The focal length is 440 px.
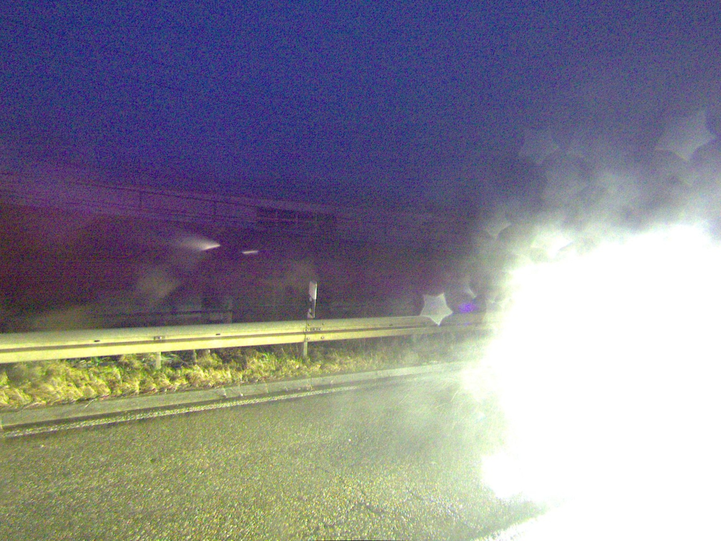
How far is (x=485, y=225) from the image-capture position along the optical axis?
31.9m

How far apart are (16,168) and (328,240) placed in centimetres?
1401

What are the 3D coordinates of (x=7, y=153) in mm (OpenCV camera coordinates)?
(-15196, -4867, 19122)

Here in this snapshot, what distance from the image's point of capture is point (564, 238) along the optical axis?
36.0m

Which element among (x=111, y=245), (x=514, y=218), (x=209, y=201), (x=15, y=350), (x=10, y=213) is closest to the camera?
(x=15, y=350)

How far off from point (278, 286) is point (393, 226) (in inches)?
338

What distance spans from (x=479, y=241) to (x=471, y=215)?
187 cm

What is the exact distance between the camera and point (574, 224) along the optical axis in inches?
1413

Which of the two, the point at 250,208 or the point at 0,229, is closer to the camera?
the point at 0,229

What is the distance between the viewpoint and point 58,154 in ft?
65.5

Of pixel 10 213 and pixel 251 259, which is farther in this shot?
pixel 251 259

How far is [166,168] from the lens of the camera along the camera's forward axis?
21851 millimetres

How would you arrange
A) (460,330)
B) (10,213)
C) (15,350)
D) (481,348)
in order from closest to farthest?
(15,350), (481,348), (460,330), (10,213)

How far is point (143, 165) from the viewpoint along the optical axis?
846 inches

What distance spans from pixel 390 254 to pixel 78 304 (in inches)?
577

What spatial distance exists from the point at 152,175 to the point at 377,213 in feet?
42.0

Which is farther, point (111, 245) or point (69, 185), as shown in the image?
point (69, 185)

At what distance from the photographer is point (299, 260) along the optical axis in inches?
771

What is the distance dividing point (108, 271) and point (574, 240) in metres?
32.9

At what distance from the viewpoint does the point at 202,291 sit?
19.9 m

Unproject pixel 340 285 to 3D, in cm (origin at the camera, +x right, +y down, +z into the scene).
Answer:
(-119, 84, 2684)

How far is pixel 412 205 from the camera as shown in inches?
1135

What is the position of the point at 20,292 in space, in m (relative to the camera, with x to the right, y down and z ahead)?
(-15.04, 0.94, 19.60)
